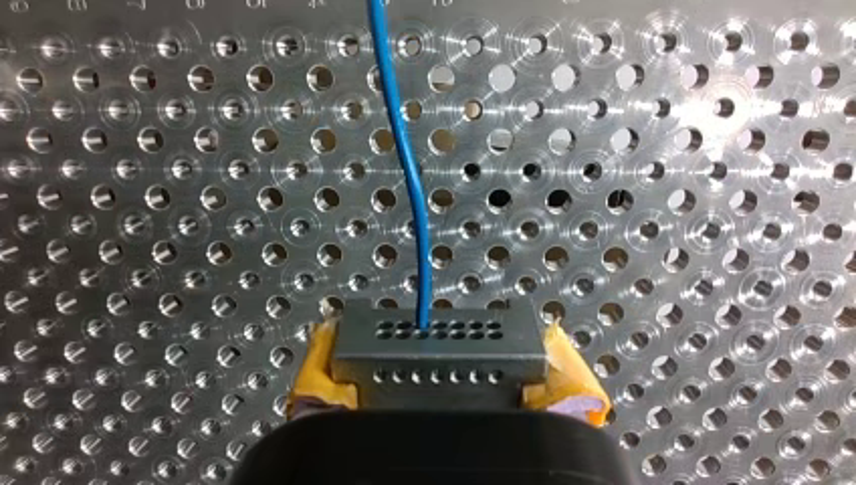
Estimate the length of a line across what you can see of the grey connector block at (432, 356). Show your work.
Real size ~ 4.3 cm
Edge pixels: (334, 354), (546, 359)
Apparent size = sqrt((546 - 334)**2 + (359 - 354)**2) = 212 px
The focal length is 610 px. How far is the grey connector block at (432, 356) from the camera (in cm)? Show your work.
Depth = focal length * real size / apparent size = 610 * 4.3 / 212 = 12.4 cm
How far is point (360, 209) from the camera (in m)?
0.212
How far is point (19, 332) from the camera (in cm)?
23.3
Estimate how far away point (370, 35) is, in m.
0.197
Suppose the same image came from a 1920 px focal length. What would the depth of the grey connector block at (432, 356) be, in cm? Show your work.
Depth = focal length * real size / apparent size = 1920 * 4.3 / 212 = 38.9 cm
